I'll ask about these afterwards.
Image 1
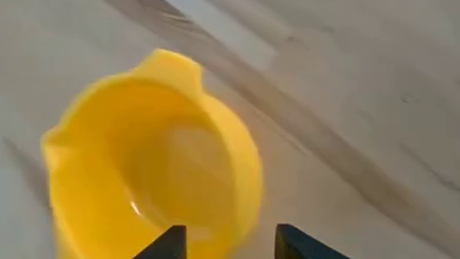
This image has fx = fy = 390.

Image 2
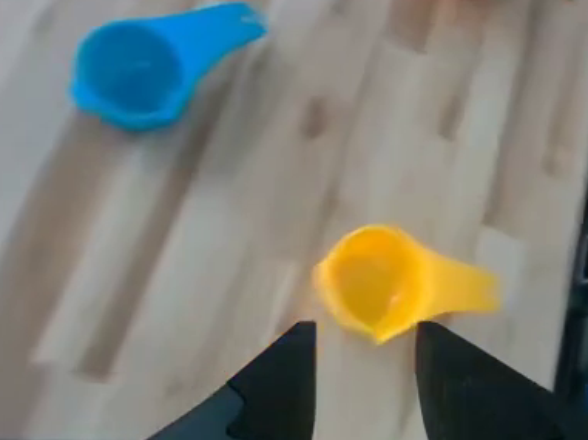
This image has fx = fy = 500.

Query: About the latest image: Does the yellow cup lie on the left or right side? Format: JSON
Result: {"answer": "right"}
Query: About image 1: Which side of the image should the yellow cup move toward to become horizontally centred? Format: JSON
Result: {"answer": "right"}
